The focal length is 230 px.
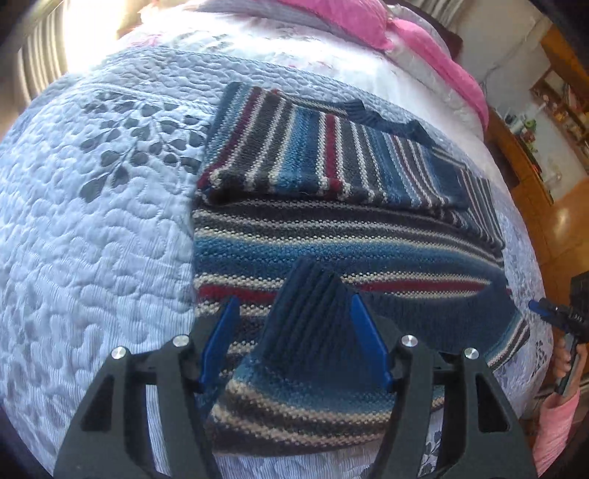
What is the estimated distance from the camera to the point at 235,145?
0.208 meters

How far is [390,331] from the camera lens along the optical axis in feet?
0.273

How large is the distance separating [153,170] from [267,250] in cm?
13.2

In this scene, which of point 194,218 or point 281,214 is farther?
point 281,214

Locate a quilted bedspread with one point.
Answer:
(91, 228)

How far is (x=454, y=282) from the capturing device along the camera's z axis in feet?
0.739

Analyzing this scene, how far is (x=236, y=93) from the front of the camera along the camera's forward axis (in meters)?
0.233

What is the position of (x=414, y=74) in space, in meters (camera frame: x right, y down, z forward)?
(0.454, -0.637, 0.587)

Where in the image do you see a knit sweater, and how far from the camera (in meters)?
(330, 235), 0.203 meters

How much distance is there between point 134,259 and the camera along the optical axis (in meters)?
0.135

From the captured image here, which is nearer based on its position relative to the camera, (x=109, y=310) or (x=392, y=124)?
(x=109, y=310)

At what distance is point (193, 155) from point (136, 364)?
0.672 ft

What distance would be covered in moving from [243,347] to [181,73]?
0.375 metres

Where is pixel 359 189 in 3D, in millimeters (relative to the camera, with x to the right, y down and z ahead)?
(64, -53, 217)

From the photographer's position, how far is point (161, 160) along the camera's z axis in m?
0.181

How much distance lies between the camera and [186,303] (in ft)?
0.476

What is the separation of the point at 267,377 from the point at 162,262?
0.359ft

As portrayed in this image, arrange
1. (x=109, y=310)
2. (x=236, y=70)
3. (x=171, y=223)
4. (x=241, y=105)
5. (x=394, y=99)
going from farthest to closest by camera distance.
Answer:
1. (x=394, y=99)
2. (x=236, y=70)
3. (x=241, y=105)
4. (x=171, y=223)
5. (x=109, y=310)

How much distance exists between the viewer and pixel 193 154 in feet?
0.676
